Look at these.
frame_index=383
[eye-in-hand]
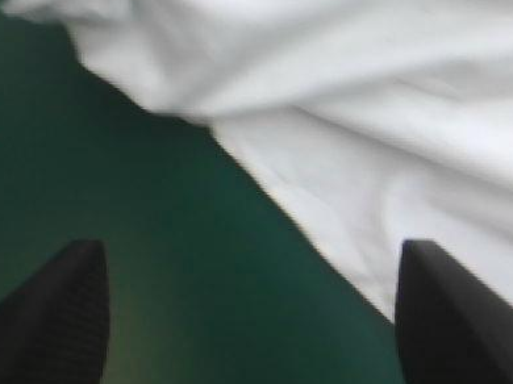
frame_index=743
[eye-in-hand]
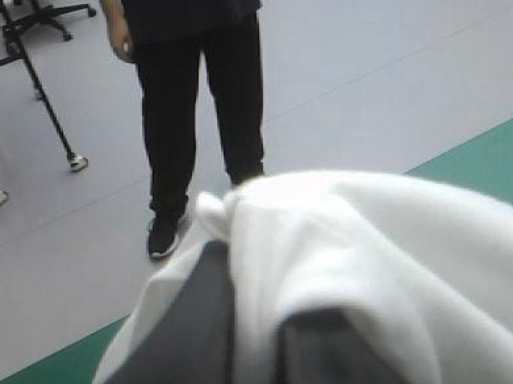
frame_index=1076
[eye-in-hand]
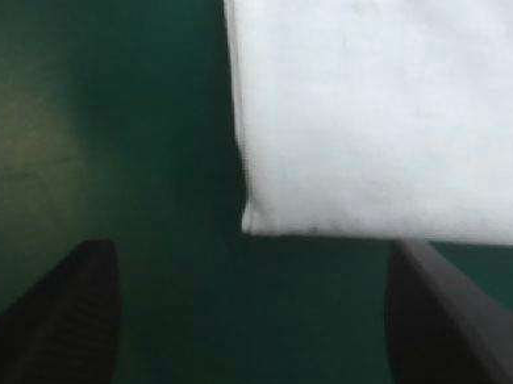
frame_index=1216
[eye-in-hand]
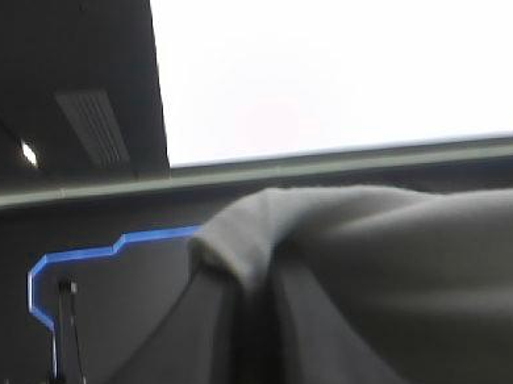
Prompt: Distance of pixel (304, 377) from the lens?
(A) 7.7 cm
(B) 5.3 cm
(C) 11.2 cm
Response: (A)

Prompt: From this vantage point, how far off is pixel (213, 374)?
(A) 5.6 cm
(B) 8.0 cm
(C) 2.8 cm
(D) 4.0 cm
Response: (B)

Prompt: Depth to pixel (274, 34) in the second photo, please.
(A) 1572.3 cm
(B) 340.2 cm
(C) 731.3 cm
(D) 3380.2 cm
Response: (B)

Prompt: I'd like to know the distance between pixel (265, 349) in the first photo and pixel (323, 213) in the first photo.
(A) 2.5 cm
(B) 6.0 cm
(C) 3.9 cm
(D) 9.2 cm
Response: (B)

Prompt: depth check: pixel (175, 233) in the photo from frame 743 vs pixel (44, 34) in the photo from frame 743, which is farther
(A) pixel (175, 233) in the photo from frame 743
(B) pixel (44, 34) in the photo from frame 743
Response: (B)

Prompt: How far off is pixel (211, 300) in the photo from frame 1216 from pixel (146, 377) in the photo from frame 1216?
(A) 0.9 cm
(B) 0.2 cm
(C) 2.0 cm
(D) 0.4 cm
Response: (C)

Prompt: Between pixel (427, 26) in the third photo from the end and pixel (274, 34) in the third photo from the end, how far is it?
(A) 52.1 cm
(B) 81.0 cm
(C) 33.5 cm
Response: (B)

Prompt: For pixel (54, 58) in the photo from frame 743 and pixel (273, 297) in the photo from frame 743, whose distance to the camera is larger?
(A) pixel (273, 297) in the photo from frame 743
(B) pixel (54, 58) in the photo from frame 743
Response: (B)

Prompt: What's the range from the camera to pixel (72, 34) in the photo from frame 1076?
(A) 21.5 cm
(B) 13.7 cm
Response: (B)

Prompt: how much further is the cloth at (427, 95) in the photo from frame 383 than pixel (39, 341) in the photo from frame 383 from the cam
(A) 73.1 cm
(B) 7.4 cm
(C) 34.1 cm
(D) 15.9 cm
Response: (D)

